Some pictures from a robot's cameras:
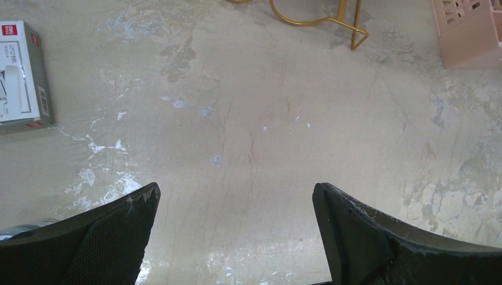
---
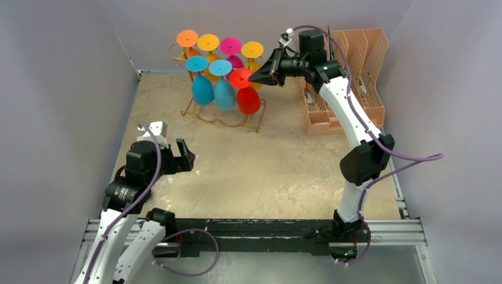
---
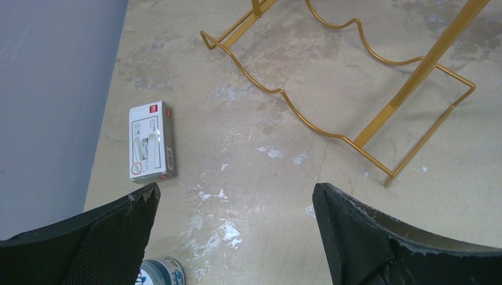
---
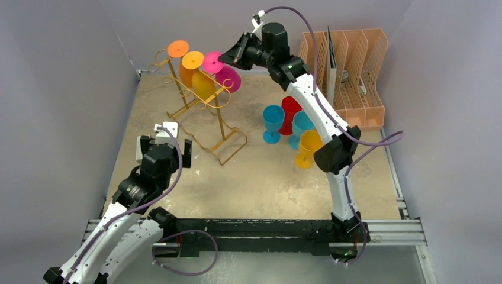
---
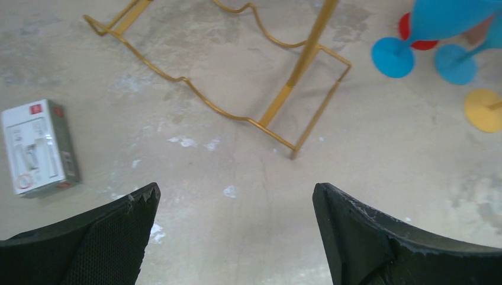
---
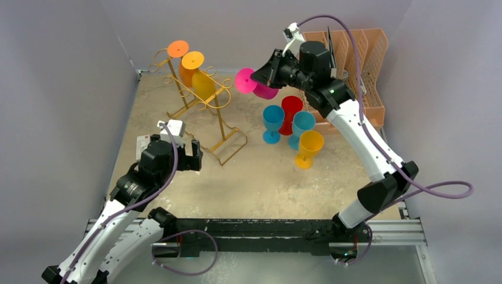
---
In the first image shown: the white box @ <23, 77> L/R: left
